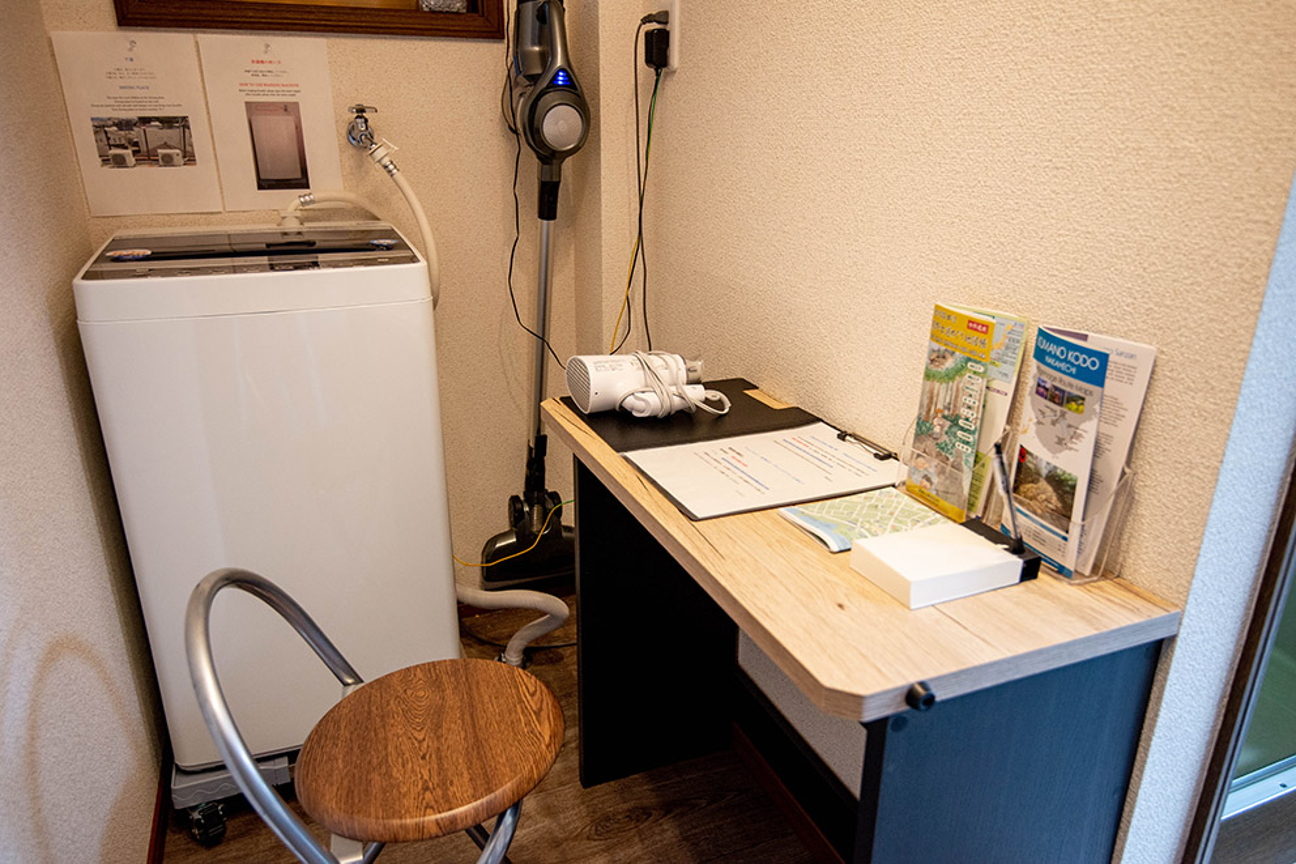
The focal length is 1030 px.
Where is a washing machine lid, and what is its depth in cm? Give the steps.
Location: (248, 272)
Edges: (73, 282), (421, 262)
Apparent span = √((421 - 73)² + (282 - 262)²) = 349 px
Actual span ≈ 43.9 cm
Distance = focal length · actual span / apparent span = 1030 · 43.9 / 349 = 129.6 cm
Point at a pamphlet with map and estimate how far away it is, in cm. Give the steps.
Location: (1058, 445)
Edges: (1048, 562), (1069, 335)
Apparent span = √((1069 - 1048)² + (562 - 335)²) = 228 px
Actual span ≈ 20.2 cm
Distance = focal length · actual span / apparent span = 1030 · 20.2 / 228 = 91.3 cm
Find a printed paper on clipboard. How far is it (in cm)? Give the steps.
Location: (762, 469)
Edges: (639, 469), (898, 464)
Apparent span = √((898 - 639)² + (469 - 464)²) = 259 px
Actual span ≈ 28.3 cm
Distance = focal length · actual span / apparent span = 1030 · 28.3 / 259 = 112.5 cm
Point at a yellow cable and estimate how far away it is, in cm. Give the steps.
Location: (636, 237)
Edges: (613, 352), (660, 72)
Apparent span = √((660 - 613)² + (352 - 72)²) = 284 px
Actual span ≈ 48.7 cm
Distance = focal length · actual span / apparent span = 1030 · 48.7 / 284 = 176.6 cm
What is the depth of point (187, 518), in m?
1.32
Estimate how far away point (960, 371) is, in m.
1.01
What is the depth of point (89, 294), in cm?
120.4
